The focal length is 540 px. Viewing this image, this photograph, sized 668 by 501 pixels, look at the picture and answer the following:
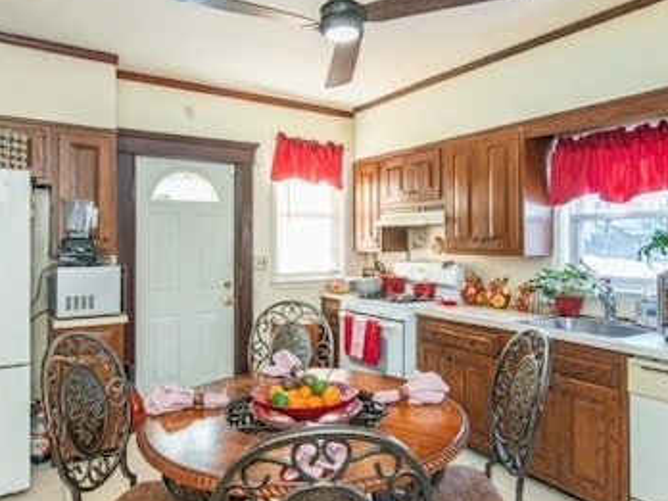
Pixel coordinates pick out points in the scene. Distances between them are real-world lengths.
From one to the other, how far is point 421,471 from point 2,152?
10.7 ft

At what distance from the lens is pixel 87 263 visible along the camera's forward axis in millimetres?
3476

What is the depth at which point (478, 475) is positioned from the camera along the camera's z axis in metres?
2.14

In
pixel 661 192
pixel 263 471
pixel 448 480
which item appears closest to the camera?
pixel 263 471

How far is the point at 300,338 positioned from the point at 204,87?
8.23 feet

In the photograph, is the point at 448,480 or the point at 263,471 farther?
the point at 448,480

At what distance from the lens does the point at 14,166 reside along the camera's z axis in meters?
3.36

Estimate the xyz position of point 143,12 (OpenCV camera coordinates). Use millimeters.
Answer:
(-1083, -1349, 3033)

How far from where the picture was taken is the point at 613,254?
3.36m

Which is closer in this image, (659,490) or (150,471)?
(659,490)

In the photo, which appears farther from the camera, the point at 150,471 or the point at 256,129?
the point at 256,129

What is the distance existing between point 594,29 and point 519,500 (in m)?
2.61

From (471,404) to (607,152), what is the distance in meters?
1.74

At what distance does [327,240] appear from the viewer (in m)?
5.16

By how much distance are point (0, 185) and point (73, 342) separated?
1218 millimetres

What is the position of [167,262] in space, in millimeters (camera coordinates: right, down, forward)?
(-1319, 89, 4279)

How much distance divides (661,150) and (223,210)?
3159 mm

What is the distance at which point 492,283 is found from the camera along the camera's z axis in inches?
155

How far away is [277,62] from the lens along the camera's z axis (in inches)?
151

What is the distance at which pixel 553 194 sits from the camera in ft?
11.5

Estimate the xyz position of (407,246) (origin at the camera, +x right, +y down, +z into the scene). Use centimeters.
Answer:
(65, -4, 473)

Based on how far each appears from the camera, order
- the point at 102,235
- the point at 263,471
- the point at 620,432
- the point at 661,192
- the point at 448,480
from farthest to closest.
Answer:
the point at 102,235 > the point at 661,192 > the point at 620,432 > the point at 448,480 > the point at 263,471

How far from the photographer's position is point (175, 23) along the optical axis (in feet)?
10.5
